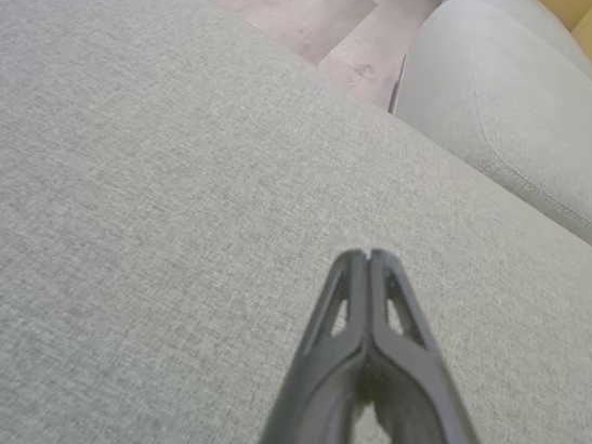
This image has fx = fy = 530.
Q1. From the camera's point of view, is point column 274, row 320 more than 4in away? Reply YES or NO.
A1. YES.

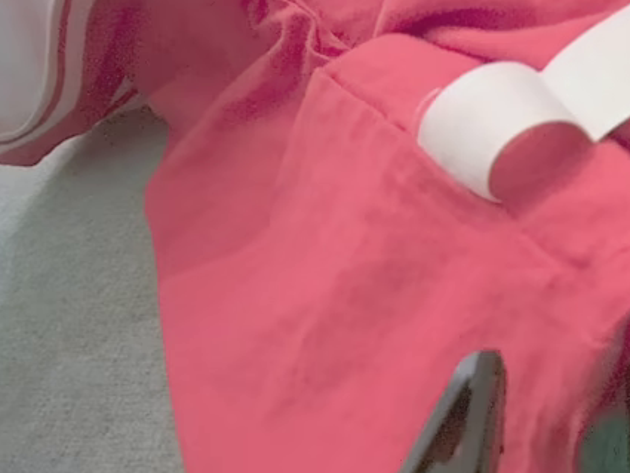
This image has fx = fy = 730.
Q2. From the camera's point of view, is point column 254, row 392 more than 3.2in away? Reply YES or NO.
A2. YES.

